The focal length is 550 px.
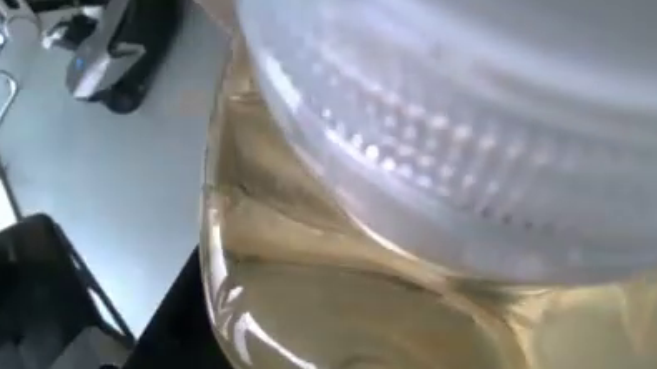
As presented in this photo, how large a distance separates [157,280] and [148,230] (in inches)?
7.45

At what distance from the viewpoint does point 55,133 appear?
8.176ft

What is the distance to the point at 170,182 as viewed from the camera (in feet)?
6.17

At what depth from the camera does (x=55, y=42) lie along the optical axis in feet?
6.92

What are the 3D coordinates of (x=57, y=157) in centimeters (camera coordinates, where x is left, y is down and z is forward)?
(116.2, -11.7, 242.5)

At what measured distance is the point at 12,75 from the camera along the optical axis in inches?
115.40

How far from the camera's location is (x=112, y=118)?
2.22 m

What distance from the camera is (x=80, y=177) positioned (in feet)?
7.41

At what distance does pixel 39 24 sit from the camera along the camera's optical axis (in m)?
1.93

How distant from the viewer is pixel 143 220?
6.291 feet

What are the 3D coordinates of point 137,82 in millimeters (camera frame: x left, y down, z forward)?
(699, -376, 2064)

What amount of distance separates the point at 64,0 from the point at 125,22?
28.1cm
